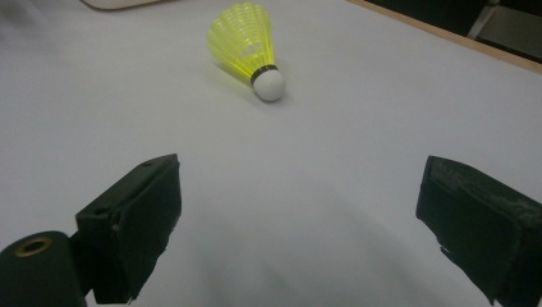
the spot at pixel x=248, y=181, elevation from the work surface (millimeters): 0
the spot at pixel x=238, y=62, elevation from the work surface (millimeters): 23
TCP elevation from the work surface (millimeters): 62
